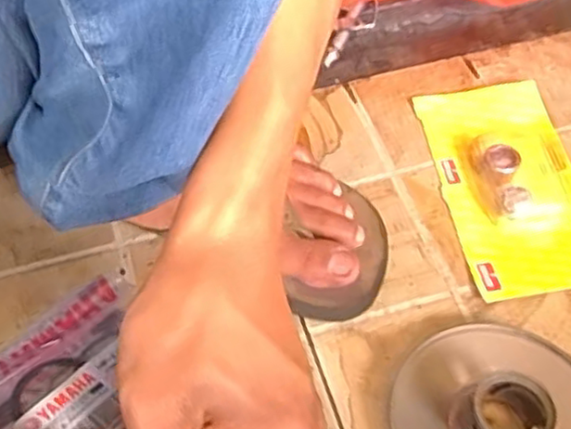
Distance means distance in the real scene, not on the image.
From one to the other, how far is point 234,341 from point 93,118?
0.145 metres

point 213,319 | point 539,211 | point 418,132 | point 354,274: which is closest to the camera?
point 213,319

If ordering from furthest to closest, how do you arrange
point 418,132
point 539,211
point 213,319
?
point 418,132, point 539,211, point 213,319

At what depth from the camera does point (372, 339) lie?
0.415m

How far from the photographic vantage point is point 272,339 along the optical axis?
237mm

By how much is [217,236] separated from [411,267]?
0.756 feet

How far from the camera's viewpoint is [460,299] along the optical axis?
0.434 metres

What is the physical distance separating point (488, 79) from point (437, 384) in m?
0.265

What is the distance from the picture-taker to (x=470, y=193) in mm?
482

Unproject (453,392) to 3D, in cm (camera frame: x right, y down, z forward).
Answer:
(9.6, 10.3, 39.4)

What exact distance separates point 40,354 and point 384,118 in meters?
0.332

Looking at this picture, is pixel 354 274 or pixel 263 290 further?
pixel 354 274

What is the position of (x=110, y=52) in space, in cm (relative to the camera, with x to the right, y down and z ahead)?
(-6.0, -5.5, 22.6)

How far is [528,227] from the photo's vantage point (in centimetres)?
45.8

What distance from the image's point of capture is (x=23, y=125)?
343 mm

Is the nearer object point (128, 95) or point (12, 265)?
point (128, 95)

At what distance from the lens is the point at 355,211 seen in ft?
1.466

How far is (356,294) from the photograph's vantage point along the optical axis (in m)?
0.417

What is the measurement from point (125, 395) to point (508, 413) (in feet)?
0.826

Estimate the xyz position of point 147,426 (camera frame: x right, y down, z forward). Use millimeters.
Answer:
(-46, 71, 220)

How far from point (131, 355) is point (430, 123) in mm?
350

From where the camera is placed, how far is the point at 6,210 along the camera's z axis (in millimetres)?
468
